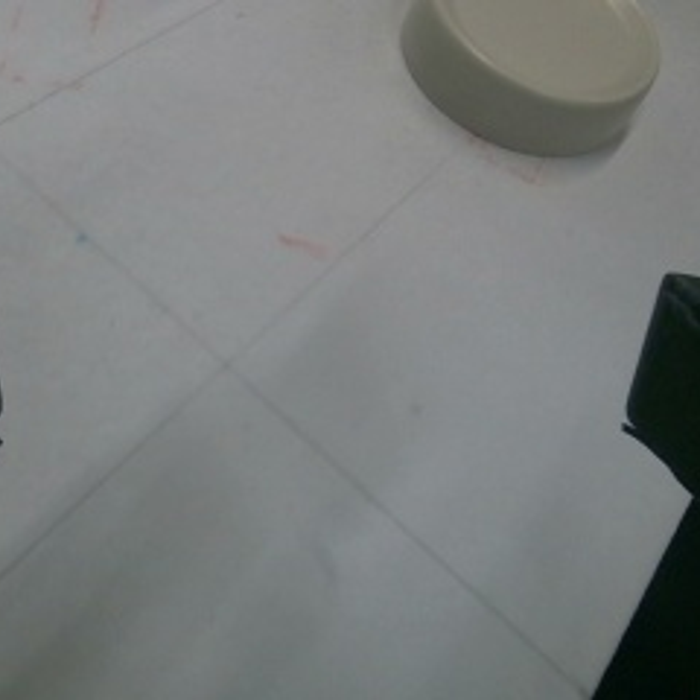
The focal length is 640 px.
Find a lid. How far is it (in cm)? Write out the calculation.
Location: (532, 68)
Opposite edges: (412, 78), (654, 78)
Size in the image = 654 − 412 = 242 px
Physical size ≈ 7.7 cm
Depth = focal length × physical size ÷ size in the image = 640 × 7.7 ÷ 242 = 20.4 cm
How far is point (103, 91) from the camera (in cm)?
18.3
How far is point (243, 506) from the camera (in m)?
0.14
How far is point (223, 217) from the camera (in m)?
0.17
